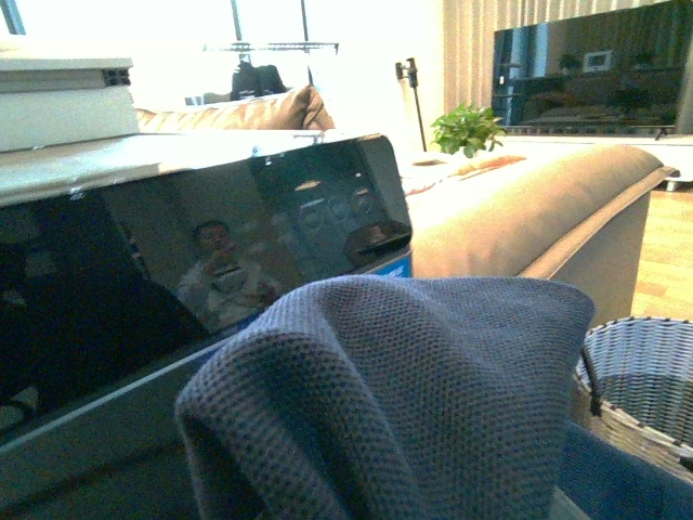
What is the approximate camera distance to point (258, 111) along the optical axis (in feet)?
2.73

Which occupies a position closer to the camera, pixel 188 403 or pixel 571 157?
pixel 188 403

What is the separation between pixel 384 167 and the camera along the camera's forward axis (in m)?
0.33

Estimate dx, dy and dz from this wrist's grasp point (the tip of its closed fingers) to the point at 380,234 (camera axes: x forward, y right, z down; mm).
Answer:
(228, 16, -43)

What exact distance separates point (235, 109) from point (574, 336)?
0.87m

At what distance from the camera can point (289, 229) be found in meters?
0.27

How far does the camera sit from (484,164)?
1104 mm

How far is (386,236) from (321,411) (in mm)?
279

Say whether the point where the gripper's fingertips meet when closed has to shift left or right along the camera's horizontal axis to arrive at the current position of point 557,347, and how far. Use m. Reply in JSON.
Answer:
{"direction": "right", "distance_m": 0.029}

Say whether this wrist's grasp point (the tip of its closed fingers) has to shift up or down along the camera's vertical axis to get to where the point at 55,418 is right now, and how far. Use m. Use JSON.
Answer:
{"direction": "down", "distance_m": 0.047}

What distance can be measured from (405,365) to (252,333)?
0.03m

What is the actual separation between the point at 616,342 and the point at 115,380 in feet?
3.00

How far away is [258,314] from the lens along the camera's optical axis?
0.25 metres

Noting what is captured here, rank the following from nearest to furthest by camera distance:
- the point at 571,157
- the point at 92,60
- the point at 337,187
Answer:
1. the point at 337,187
2. the point at 92,60
3. the point at 571,157

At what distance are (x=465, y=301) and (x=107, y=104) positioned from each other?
0.70 m

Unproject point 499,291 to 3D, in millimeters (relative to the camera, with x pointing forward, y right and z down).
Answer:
(99, 35, 6)

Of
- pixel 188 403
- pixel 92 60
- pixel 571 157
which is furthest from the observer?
pixel 571 157

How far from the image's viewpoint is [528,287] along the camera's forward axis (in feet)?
0.33

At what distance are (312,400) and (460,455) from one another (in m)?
0.02

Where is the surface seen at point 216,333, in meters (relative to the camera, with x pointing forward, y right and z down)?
(0.234, -0.070, 0.036)

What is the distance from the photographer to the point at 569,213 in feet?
2.48

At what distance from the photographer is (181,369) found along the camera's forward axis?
0.22 meters

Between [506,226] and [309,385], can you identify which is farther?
[506,226]

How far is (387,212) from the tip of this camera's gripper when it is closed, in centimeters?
24.1

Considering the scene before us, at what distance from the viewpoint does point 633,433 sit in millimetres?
556

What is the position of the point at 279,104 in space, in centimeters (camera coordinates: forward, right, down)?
(82.2, -12.6, -30.8)

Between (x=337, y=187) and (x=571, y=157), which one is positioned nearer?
(x=337, y=187)
